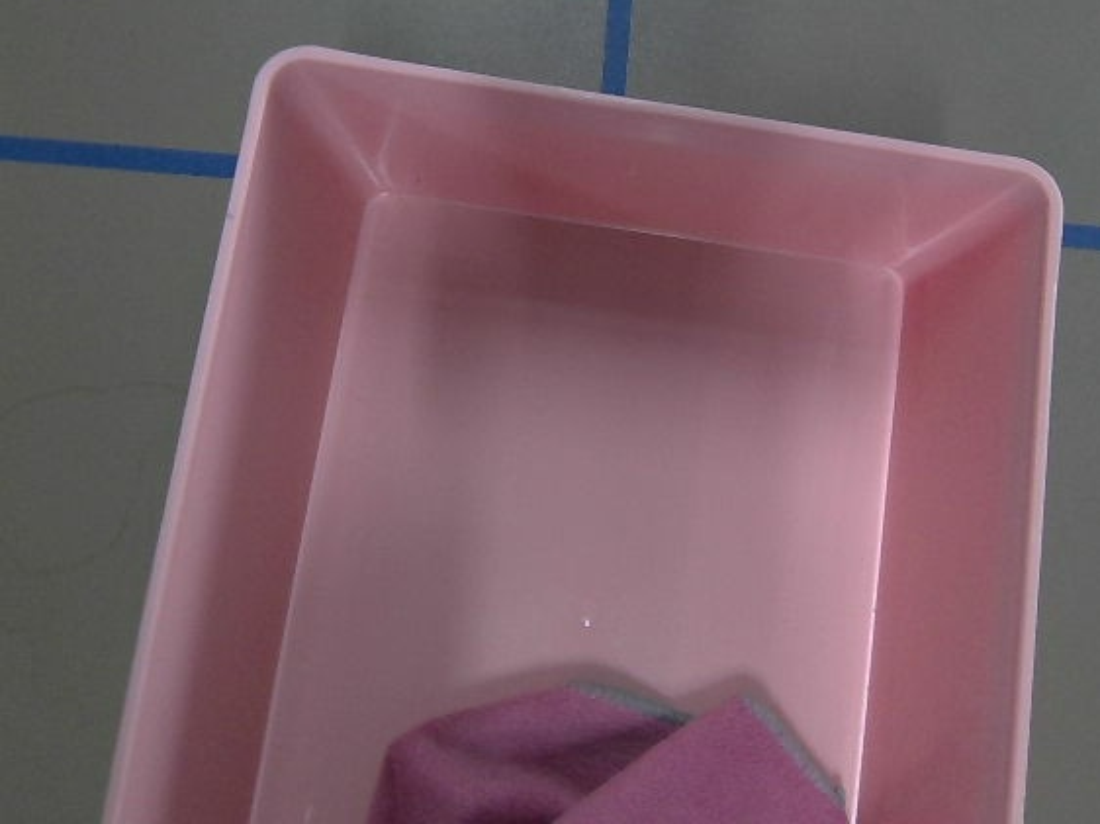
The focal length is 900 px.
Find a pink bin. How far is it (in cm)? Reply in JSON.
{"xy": [654, 398], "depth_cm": 36.0}
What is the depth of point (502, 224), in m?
0.366
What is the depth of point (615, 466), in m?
0.356
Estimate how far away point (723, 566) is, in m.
0.353
